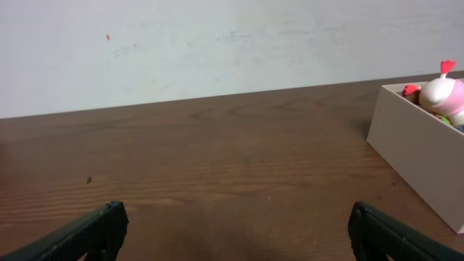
Prompt: The pink toy sideways from the fingers: how far in centimeters?
Response: 28.5 centimetres right

Prompt: Along the direction of approach, how far does the pink toy lie ahead of the tips in centimeters?
Response: 23.8 centimetres

